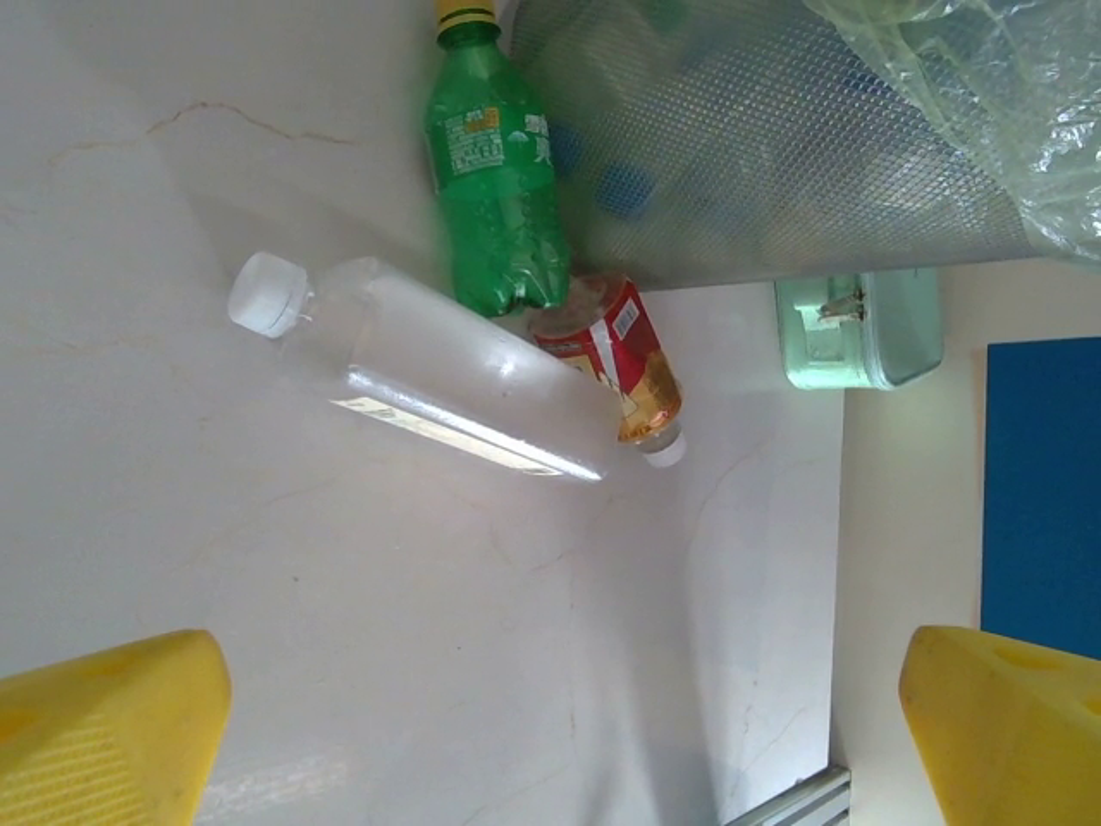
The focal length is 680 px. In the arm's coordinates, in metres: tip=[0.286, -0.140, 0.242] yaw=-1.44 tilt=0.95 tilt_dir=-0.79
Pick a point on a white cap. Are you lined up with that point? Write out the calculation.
White cap: pixel (269, 293)
Spot straight below the gripper: (105, 539)
Offset right in the picture ≈ 0.040 m
Offset up in the picture ≈ 0.091 m
Picture right, in the arm's axes = (cos(yaw), sin(yaw)) = (cos(-1.44), sin(-1.44)) = (0.130, -0.991)
Picture up, in the arm's axes = (-sin(yaw), cos(yaw)) = (0.991, 0.130)
Move = offset right · picture right + offset up · picture up = 0.040 · (0.130, -0.991) + 0.091 · (0.991, 0.130) = (0.095, -0.028) m
New position = tip + move = (0.286, -0.140) + (0.095, -0.028) = (0.381, -0.168) m
Distance to move = √(0.095² + (-0.028)²) = 0.099 m
Lined up (within 0.02 m)? 0.099 ≥ 0.02, so no
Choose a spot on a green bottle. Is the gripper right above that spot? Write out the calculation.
Green bottle: pixel (487, 121)
Spot straight below the gripper: (105, 539)
Offset right in the picture ≈ 0.137 m
Offset up in the picture ≈ 0.187 m
Picture right, in the arm's axes = (cos(yaw), sin(yaw)) = (cos(-1.44), sin(-1.44)) = (0.130, -0.991)
Picture up, in the arm's axes = (-sin(yaw), cos(yaw)) = (0.991, 0.130)
Move = offset right · picture right + offset up · picture up = 0.137 · (0.130, -0.991) + 0.187 · (0.991, 0.130) = (0.203, -0.111) m
New position = tip + move = (0.286, -0.140) + (0.203, -0.111) = (0.489, -0.251) m
Distance to move = √(0.203² + (-0.111)²) = 0.231 m
Lined up (within 0.02 m)? 0.231 ≥ 0.02, so no
